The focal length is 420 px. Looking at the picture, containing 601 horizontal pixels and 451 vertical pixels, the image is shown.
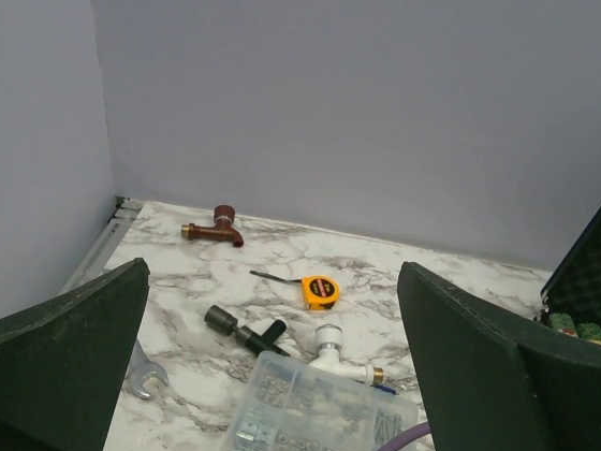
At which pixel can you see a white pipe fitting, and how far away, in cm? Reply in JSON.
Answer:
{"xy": [333, 351], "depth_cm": 56.3}

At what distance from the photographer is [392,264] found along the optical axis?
766 millimetres

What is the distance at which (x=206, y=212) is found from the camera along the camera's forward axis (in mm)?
798

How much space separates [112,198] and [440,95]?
1.979ft

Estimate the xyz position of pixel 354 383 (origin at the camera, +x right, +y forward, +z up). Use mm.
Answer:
(65, 511, -191)

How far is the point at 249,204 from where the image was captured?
31.29 inches

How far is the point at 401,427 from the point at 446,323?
436mm

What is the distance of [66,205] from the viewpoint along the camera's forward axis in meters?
0.621

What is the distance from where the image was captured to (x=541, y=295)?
27.43 inches

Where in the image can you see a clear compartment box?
(314,430)

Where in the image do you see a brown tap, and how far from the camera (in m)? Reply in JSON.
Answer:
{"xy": [215, 231], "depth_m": 0.723}

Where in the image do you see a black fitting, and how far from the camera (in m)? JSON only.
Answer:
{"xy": [246, 329], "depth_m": 0.568}

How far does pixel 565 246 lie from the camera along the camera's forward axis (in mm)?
793

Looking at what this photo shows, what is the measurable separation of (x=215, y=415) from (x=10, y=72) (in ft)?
1.496

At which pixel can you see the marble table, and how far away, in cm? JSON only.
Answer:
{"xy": [374, 271], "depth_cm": 74.4}

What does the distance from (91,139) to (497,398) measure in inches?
28.28

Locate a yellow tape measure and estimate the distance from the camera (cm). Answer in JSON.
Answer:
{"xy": [320, 293], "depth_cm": 65.5}

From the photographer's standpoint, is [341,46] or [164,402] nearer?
[164,402]

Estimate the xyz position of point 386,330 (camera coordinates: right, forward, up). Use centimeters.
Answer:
(13.1, 64.2, -15.9)

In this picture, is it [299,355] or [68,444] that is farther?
[299,355]

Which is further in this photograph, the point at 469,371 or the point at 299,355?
the point at 299,355

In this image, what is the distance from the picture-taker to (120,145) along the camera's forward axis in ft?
2.428

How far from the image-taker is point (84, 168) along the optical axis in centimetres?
66.0
